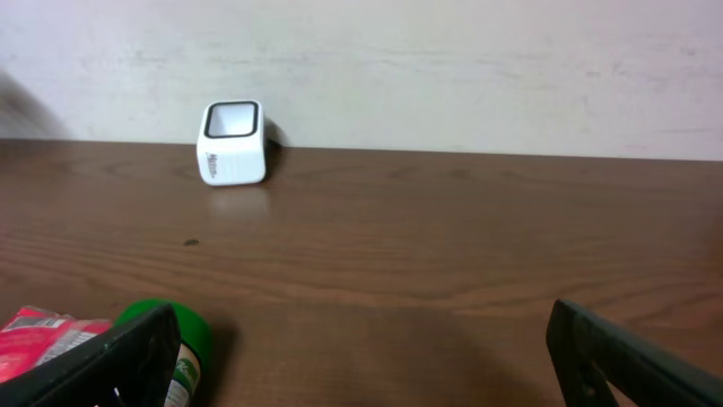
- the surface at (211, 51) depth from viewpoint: 56 cm
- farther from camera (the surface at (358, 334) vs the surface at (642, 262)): the surface at (642, 262)
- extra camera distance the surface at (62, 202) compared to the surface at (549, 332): 38 cm
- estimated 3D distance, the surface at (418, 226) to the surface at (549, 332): 33 cm
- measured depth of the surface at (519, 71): 53 cm
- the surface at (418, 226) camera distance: 42 cm
